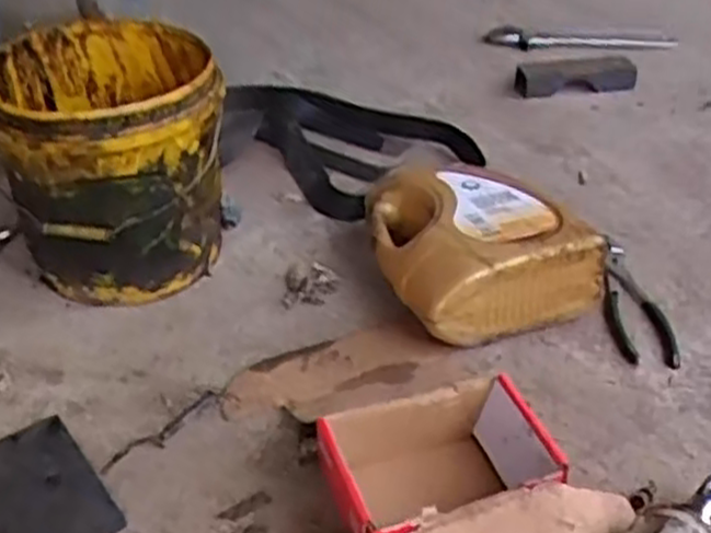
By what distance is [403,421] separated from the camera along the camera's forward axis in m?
0.80

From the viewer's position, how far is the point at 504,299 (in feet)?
3.04

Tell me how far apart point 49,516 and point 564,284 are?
1.850 ft

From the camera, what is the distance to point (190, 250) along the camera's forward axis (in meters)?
1.02

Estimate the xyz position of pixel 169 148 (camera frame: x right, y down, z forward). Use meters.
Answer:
(-0.198, -0.126, 0.931)

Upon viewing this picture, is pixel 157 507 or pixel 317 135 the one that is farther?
pixel 317 135

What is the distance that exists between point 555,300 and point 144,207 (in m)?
0.46

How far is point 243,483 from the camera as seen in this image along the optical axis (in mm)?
812

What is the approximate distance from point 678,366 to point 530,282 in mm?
181

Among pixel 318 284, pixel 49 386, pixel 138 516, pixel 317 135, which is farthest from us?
pixel 317 135

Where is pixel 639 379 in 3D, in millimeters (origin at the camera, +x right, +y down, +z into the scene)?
(300, 119, 921)

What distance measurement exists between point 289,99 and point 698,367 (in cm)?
73.5

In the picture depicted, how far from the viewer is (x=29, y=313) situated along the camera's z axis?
1.01m

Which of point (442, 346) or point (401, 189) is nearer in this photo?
point (442, 346)

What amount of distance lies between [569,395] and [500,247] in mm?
170

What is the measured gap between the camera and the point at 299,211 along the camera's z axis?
1.18 meters

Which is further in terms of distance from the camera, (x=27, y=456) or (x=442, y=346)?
(x=442, y=346)

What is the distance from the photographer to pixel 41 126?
868mm

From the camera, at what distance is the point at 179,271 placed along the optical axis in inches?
40.31

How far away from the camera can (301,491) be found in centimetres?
79.9

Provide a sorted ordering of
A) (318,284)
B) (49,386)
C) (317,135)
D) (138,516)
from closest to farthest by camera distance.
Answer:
(138,516) < (49,386) < (318,284) < (317,135)

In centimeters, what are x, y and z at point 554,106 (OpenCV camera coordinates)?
(30.8, -24.7, 134.7)

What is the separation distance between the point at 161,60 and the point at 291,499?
561 millimetres
